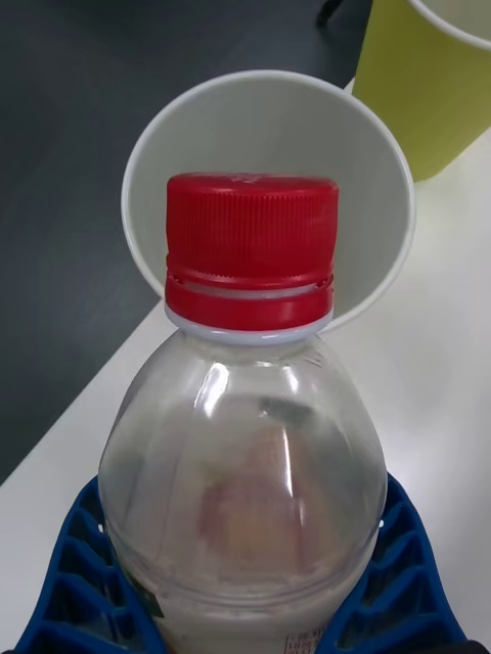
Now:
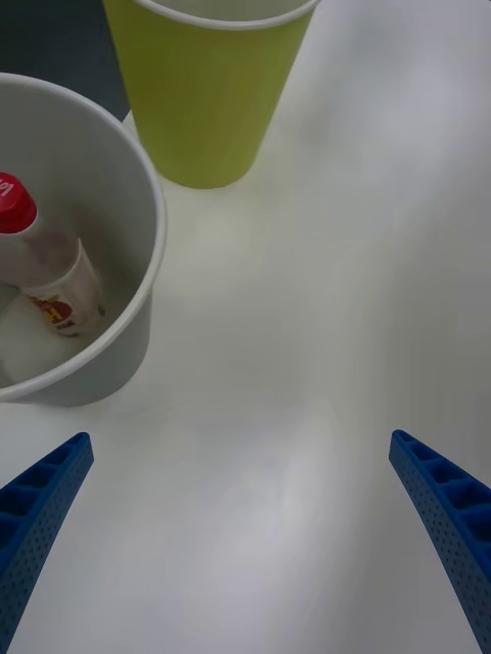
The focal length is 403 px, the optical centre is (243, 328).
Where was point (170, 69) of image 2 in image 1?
[419, 73]
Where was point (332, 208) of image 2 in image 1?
out of view
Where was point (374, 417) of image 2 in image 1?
out of view
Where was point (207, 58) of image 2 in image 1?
[462, 70]
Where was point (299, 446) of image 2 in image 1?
[421, 435]
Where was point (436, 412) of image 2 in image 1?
out of view
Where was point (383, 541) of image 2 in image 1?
[475, 541]
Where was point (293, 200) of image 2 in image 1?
[474, 207]
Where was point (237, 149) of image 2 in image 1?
[442, 150]
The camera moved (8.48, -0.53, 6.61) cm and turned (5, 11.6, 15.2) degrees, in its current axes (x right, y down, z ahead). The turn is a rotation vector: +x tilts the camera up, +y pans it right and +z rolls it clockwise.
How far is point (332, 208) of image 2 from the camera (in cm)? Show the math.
Match in image 1: out of view, so can't triangulate
Estimated depth ≈ 53.7 cm
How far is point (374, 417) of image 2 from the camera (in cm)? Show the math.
Match in image 1: out of view, so can't triangulate
Estimated depth ≈ 45.8 cm
